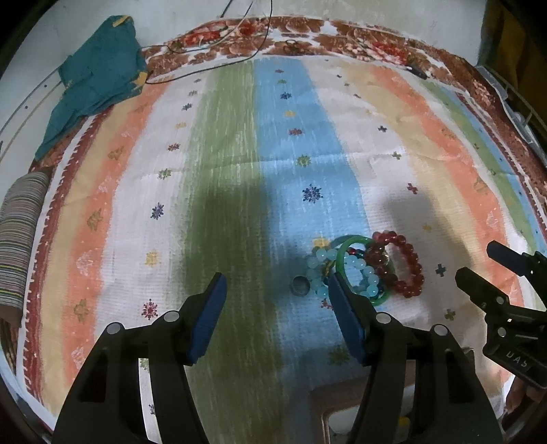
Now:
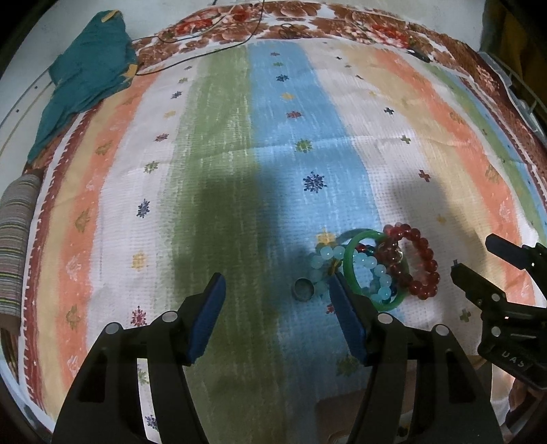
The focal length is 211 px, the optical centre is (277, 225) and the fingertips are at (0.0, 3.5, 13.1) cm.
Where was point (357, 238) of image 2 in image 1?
[348, 243]
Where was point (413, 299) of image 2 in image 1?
[399, 297]
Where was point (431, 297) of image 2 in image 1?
[416, 296]
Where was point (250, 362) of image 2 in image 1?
[252, 348]
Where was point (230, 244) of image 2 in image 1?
[237, 245]
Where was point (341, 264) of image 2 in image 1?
[334, 264]
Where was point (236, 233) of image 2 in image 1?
[243, 236]
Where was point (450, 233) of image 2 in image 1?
[435, 240]
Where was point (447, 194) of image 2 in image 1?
[433, 204]
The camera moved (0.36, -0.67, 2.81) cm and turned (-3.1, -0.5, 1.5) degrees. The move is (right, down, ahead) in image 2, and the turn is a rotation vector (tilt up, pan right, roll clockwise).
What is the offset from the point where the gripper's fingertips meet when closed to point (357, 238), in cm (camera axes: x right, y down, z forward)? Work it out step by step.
In image 1: (348, 243)
Lens distortion: small
With the camera's turn undone = (348, 243) rotated by (3.1, 0.5, -1.5) degrees = (350, 230)
Disparity in y = 230 − 238 = -8 px, too small to triangulate
Depth by eye ≈ 16.8 cm
Right of the camera ≈ 6.7 cm
Down from the camera ≈ 1.1 cm
Offset = (right, down, depth) − fingertips = (6.7, 1.1, 16.8) − (0.0, 3.5, 13.1) = (6.7, -2.4, 3.7) cm
Between the fingers? no
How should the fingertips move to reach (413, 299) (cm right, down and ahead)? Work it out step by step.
In image 1: (399, 297)
Lens distortion: too large to triangulate
Depth by eye ≈ 15.7 cm
Right of the camera ≈ 12.7 cm
Down from the camera ≈ 6.9 cm
Offset = (right, down, depth) − fingertips = (12.7, 6.9, 15.7) − (0.0, 3.5, 13.1) = (12.7, 3.4, 2.6) cm
Between the fingers? no
